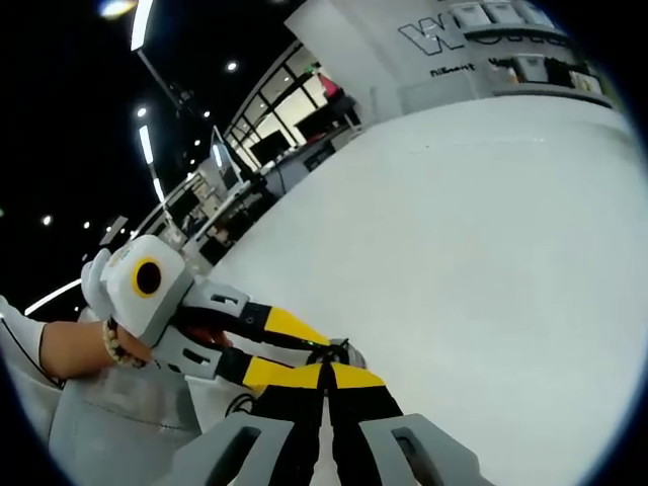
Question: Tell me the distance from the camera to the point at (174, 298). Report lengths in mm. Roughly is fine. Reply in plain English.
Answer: 129 millimetres.

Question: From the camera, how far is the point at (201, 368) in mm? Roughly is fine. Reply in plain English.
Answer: I'd estimate 109 millimetres.

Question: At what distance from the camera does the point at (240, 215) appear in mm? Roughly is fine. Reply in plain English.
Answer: It's about 2973 millimetres away.

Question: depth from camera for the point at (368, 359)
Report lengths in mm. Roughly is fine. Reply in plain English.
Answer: About 140 millimetres from the camera.

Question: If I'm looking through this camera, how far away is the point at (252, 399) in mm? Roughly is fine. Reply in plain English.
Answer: The point at (252, 399) sits about 160 millimetres away.

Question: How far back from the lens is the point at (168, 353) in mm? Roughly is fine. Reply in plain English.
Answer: The depth is 109 millimetres.

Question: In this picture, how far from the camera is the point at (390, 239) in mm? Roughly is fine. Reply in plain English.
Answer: 226 millimetres or so.

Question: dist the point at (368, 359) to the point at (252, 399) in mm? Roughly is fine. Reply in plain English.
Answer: I get 117 millimetres.

